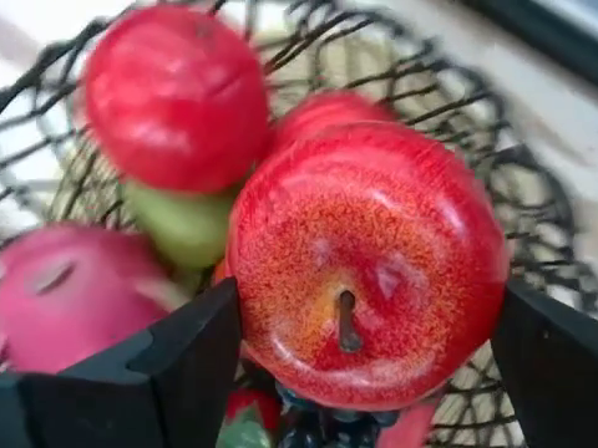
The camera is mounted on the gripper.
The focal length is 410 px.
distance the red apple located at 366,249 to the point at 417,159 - 23 mm
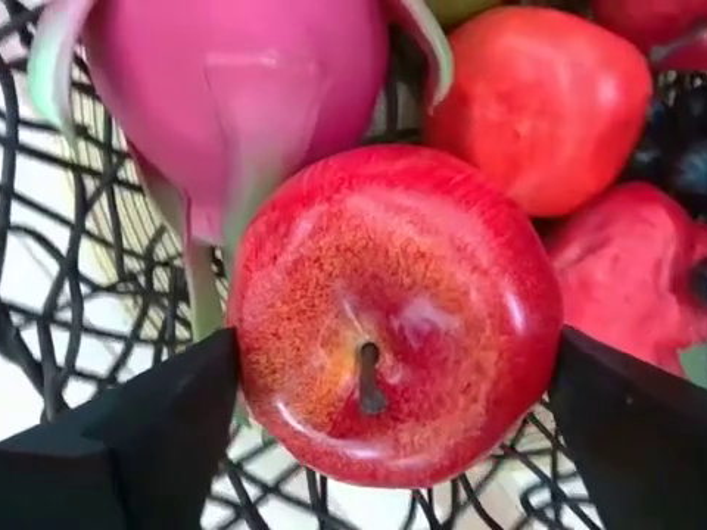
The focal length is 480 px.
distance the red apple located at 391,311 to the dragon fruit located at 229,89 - 65 mm
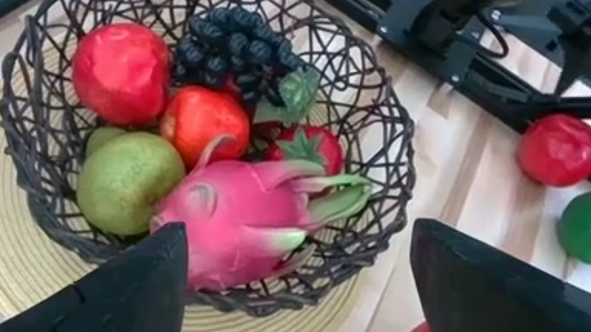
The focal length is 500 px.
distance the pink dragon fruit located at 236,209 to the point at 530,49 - 626 mm
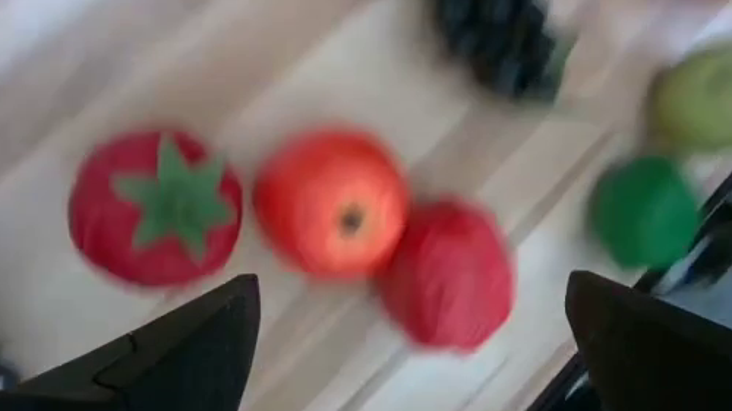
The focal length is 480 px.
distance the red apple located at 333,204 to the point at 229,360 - 121 mm
